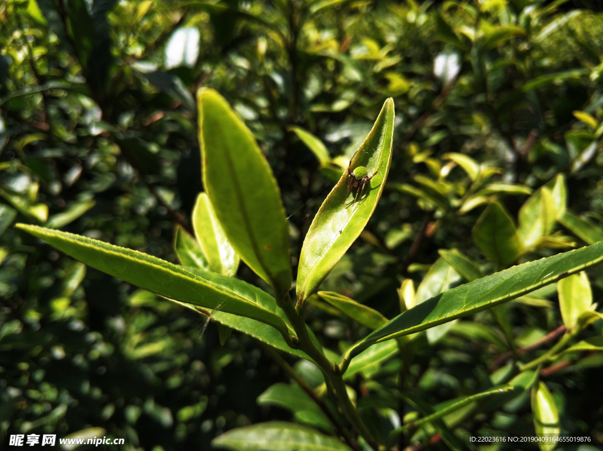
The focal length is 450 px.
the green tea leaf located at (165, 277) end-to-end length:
4.5 centimeters
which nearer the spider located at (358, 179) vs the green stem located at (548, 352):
the spider
